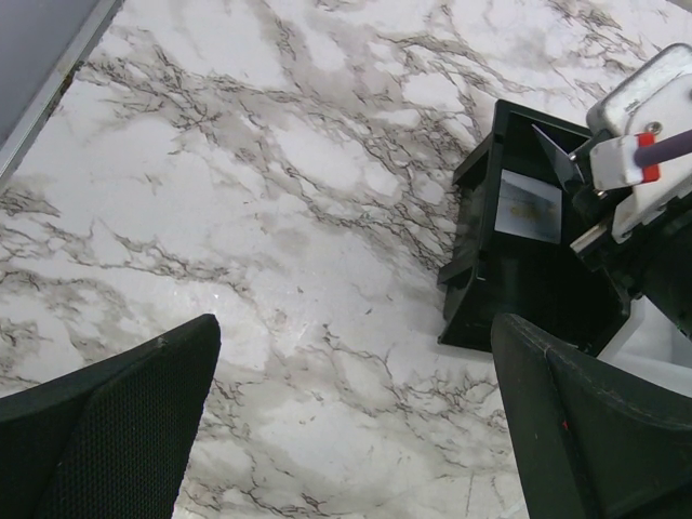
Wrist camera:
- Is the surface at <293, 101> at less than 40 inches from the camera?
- Yep.
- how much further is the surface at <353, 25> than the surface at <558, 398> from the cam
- 13.0 inches behind.
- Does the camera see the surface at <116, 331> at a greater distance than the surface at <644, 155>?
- Yep.
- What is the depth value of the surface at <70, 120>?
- It's about 14.3 inches away.
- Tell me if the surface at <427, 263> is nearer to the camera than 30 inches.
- Yep.
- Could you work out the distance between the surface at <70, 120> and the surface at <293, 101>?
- That's roughly 6.6 inches.
